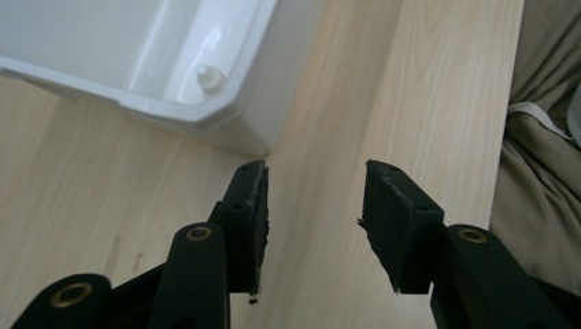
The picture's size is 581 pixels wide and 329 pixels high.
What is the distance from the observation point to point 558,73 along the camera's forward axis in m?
0.317

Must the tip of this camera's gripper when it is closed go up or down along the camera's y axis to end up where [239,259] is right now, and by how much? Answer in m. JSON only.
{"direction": "down", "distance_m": 0.017}

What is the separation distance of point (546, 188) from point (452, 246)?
12.18 inches

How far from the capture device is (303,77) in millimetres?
262

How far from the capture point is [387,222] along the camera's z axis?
0.085 m

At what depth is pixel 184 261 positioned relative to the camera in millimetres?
60

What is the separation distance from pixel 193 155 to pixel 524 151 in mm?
337

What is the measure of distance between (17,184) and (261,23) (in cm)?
30.8

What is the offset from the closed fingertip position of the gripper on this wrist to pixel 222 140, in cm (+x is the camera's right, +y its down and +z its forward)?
(-5.6, -2.4, 8.9)

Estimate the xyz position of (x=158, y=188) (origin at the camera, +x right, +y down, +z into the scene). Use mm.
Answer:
(-118, 21, 263)

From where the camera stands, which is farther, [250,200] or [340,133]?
[340,133]

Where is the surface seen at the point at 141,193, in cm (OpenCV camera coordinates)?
(-13.3, 2.6, 26.5)

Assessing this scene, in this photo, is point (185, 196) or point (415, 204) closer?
point (415, 204)

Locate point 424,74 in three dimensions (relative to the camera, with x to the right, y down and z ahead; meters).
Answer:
(0.111, -0.075, 0.246)

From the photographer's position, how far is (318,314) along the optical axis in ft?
0.747

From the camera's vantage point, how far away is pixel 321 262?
0.766ft

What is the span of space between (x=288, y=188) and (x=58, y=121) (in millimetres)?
241

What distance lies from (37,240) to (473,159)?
15.18 inches

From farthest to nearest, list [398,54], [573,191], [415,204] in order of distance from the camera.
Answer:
1. [573,191]
2. [398,54]
3. [415,204]

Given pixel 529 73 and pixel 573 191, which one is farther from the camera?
pixel 529 73

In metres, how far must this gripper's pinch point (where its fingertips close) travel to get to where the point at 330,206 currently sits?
0.130

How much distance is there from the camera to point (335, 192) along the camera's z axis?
0.241 metres

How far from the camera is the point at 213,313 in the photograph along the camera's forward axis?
1.90 inches

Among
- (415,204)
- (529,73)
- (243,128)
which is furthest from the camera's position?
(529,73)

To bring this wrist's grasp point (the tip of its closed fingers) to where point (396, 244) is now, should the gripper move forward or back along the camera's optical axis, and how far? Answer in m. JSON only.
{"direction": "back", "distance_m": 0.035}

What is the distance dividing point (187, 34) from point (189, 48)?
0.015 meters

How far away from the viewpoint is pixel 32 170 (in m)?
0.287
